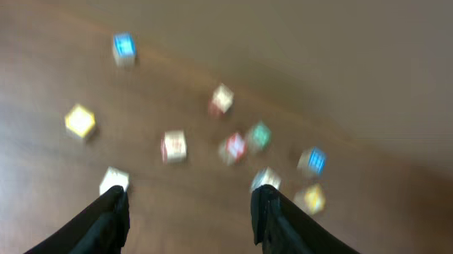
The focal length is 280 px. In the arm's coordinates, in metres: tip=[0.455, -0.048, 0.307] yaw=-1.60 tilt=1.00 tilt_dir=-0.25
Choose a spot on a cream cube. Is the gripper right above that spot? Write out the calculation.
Cream cube: pixel (116, 177)
Where the gripper would land: (112, 238)
Gap right in the picture: about -0.009 m
Gap up in the picture: about 0.074 m
Picture right, in the arm's axes = (cos(yaw), sin(yaw)) = (cos(-1.60), sin(-1.60)) = (-0.029, -1.000)
Picture up, in the arm's axes = (-sin(yaw), cos(yaw)) = (1.000, -0.029)
Move = gap right * picture right + gap up * picture up = -0.009 * (-0.029, -1.000) + 0.074 * (1.000, -0.029) = (0.074, 0.007) m
Target = tip + move = (0.455, -0.048) + (0.074, 0.007) = (0.529, -0.041) m
Length of the move = sqrt(0.074^2 + 0.007^2) = 0.074 m
Lined up (within 0.02 m)? 0.074 >= 0.02, so no
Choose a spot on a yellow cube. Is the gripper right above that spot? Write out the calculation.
Yellow cube: pixel (80, 117)
Where the gripper would land: (112, 238)
Gap right in the picture: about -0.070 m
Gap up in the picture: about 0.153 m
Picture right, in the arm's axes = (cos(yaw), sin(yaw)) = (cos(-1.60), sin(-1.60)) = (-0.029, -1.000)
Picture up, in the arm's axes = (-sin(yaw), cos(yaw)) = (1.000, -0.029)
Move = gap right * picture right + gap up * picture up = -0.070 * (-0.029, -1.000) + 0.153 * (1.000, -0.029) = (0.155, 0.066) m
Target = tip + move = (0.455, -0.048) + (0.155, 0.066) = (0.610, 0.018) m
Length of the move = sqrt(0.155^2 + 0.066^2) = 0.168 m
Lined up (within 0.02 m)? 0.168 >= 0.02, so no
